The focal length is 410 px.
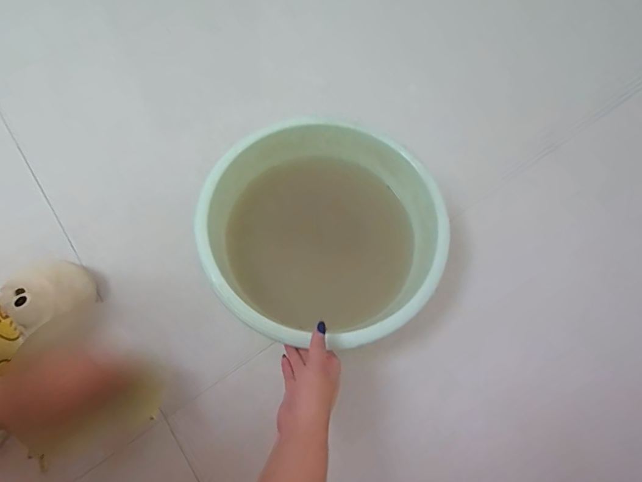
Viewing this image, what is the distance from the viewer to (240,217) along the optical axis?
2.217ft

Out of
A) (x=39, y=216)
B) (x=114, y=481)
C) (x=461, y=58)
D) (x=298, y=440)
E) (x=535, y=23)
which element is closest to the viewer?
(x=298, y=440)

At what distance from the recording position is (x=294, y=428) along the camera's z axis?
0.392 meters

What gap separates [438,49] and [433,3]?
17.0 cm

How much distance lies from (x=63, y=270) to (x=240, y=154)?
296 mm

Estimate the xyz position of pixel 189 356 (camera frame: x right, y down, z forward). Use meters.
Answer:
(-0.189, 0.166, 0.588)

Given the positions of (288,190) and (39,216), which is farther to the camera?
(39,216)

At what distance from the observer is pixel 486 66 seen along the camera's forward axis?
1.539 metres

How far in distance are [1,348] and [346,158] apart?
0.510 metres

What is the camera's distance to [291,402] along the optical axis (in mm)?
424

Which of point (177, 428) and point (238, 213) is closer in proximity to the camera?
point (177, 428)

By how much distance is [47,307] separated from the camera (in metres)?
0.532

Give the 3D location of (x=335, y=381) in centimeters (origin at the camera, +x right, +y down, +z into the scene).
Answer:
(1.6, 15.4, 45.0)

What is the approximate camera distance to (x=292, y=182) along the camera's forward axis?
666 millimetres

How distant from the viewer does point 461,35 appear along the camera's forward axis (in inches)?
63.10

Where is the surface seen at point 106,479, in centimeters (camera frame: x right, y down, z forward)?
(-27.3, 30.3, 52.2)

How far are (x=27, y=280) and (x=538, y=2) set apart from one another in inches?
64.22

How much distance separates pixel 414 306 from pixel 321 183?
254 mm

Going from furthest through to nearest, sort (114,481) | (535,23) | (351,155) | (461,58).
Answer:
1. (461,58)
2. (535,23)
3. (351,155)
4. (114,481)

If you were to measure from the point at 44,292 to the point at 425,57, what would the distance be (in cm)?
164.3

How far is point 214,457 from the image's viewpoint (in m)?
0.528

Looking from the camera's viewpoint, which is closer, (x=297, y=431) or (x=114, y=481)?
(x=297, y=431)

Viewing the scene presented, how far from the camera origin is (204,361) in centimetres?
58.7
